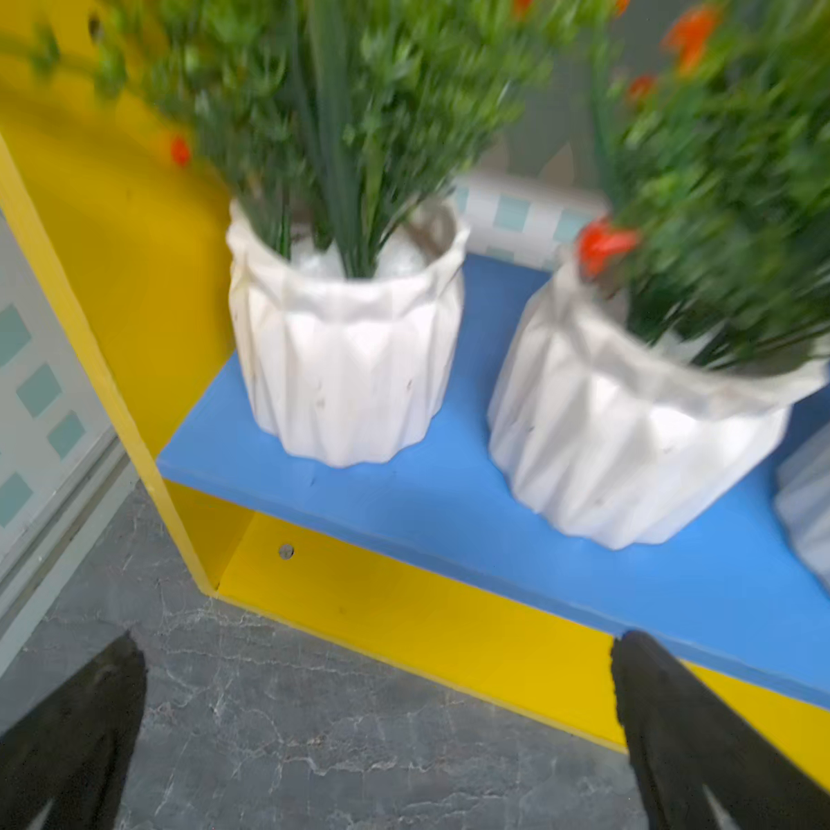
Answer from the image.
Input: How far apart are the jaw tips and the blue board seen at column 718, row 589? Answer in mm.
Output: 151
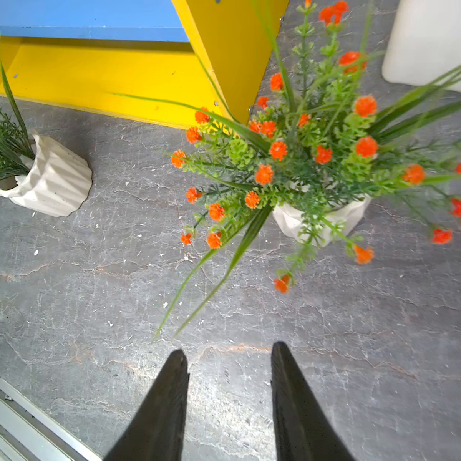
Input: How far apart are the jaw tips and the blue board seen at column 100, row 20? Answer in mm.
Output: 279
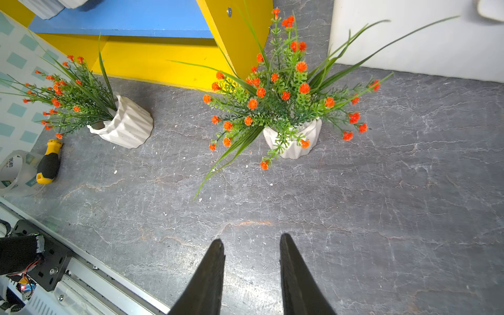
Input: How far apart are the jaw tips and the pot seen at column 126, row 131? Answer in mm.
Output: 362
